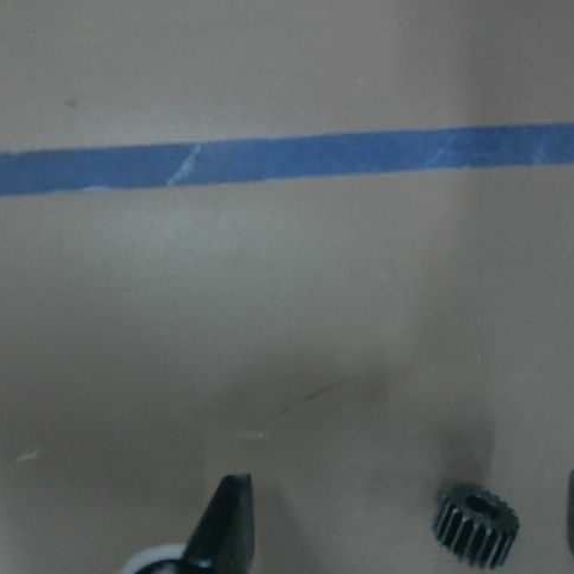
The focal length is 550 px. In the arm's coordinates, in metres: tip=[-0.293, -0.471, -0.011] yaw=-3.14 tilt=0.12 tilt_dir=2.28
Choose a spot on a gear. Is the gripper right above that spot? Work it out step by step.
Gear: pixel (474, 523)
Spot straight below the gripper: (407, 487)
Error right in the image ≈ 0.016 m
Error up in the image ≈ -0.004 m
Image right, in the arm's axes = (cos(yaw), sin(yaw)) = (cos(-3.14), sin(-3.14)) = (-1.000, -0.002)
Image up, in the arm's axes = (-sin(yaw), cos(yaw)) = (0.002, -1.000)
Move = error right * image right + error up * image up = 0.016 * (-1.000, -0.002) + (-0.004) * (0.002, -1.000) = (-0.016, 0.004) m
Goal = tip + move = (-0.293, -0.471) + (-0.016, 0.004) = (-0.309, -0.467) m
Distance to move = sqrt((-0.016)^2 + 0.004^2) = 0.016 m
Lined up (within 0.02 m)? 0.016 < 0.02, so yes
